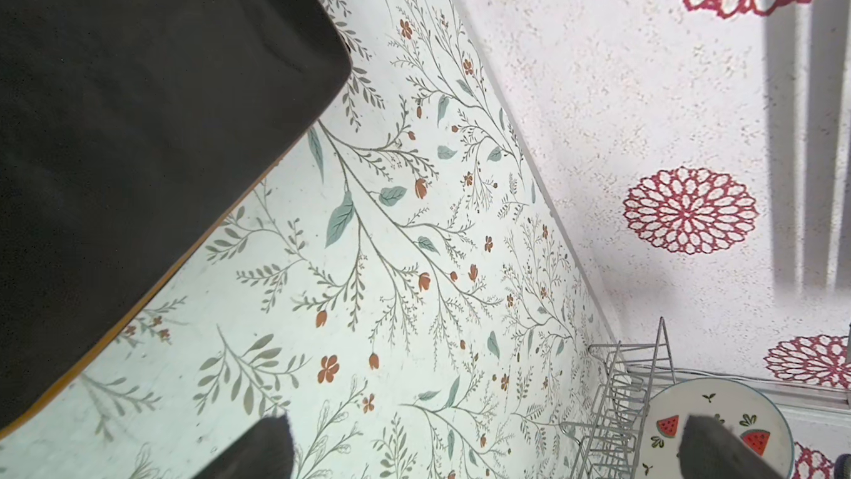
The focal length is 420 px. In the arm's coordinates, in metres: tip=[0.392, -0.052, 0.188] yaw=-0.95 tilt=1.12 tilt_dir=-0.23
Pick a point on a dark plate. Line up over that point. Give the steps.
Dark plate: pixel (86, 88)
Where the gripper would land: (138, 361)
Offset right in the picture ≈ -0.042 m
Offset up in the picture ≈ 0.096 m
Picture right, in the arm's axes = (cos(yaw), sin(yaw)) = (cos(-0.95), sin(-0.95)) = (0.582, -0.813)
Picture up, in the arm's axes = (-sin(yaw), cos(yaw)) = (0.813, 0.582)
Move = offset right × picture right + offset up × picture up = -0.042 × (0.582, -0.813) + 0.096 × (0.813, 0.582) = (0.054, 0.090) m
Goal = tip + move = (0.392, -0.052) + (0.054, 0.090) = (0.446, 0.038) m
Length of the move = √(0.054² + 0.090²) = 0.105 m
Already lined up (within 0.02 m)? 0.105 ≥ 0.02, so no
